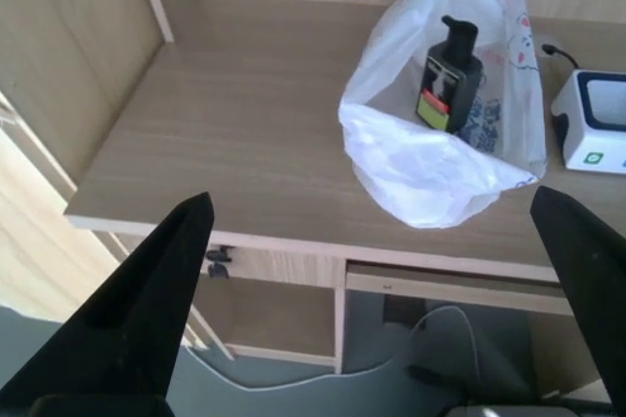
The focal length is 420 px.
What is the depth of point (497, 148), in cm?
48.8
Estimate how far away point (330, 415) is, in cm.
97.4
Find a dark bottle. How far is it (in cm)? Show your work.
Location: (451, 75)
Edge pixels: (425, 67), (477, 82)
Apparent size = sqrt((477 - 425)^2 + (82 - 67)^2) = 54 px
Actual size ≈ 6.1 cm
Depth = focal length * actual size / apparent size = 420 * 6.1 / 54 = 47.4 cm
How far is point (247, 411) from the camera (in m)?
0.981
